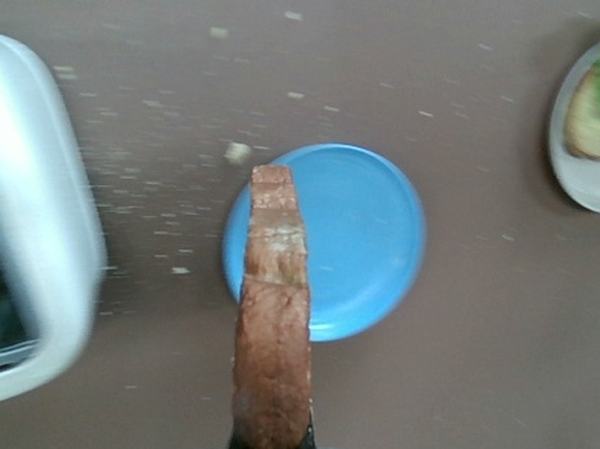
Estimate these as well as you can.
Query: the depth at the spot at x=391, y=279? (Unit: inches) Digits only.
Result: 22.1
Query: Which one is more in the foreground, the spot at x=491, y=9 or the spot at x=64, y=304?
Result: spot at x=64, y=304
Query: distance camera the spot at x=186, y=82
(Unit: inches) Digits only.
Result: 18.5
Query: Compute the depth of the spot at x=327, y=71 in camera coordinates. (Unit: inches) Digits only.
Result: 19.8
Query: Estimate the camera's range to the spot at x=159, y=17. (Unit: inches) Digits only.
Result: 17.7
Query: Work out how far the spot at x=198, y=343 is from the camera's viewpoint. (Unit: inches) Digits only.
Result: 21.1
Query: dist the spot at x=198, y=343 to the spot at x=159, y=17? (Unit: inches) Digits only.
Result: 11.9
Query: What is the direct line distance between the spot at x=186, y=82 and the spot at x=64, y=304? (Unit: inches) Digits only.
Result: 8.8
